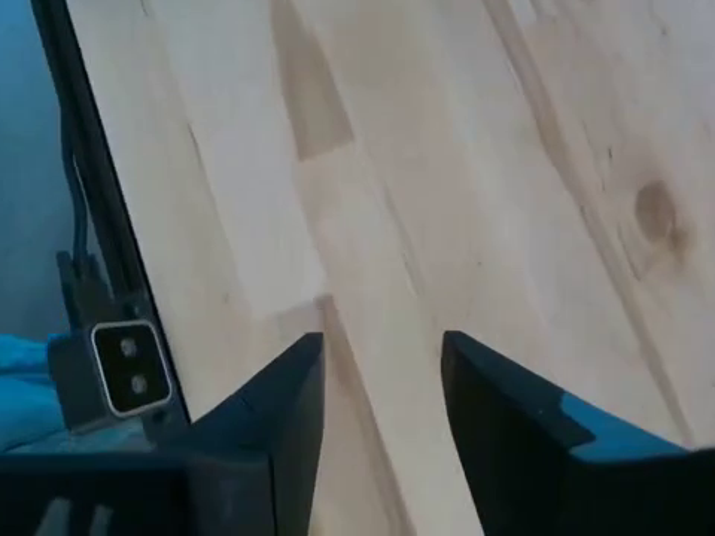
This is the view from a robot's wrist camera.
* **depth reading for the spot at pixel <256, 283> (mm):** 244
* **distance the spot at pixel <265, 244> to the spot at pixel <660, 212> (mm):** 183
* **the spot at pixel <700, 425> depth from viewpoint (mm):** 208
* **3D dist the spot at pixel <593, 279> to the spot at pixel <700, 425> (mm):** 75
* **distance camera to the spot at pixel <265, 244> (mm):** 245
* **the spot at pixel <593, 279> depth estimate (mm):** 219
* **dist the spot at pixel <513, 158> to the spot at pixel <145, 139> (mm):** 193
